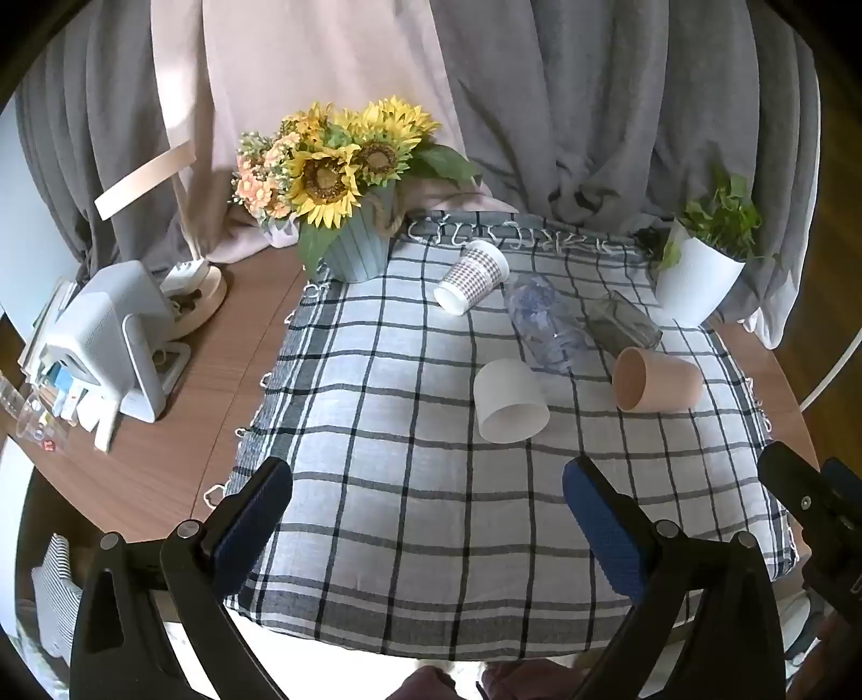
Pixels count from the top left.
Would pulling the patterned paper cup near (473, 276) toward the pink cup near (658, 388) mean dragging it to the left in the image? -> no
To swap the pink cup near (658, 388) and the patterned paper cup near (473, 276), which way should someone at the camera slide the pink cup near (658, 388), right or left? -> left
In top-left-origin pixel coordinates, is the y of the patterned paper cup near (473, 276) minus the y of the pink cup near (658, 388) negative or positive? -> negative
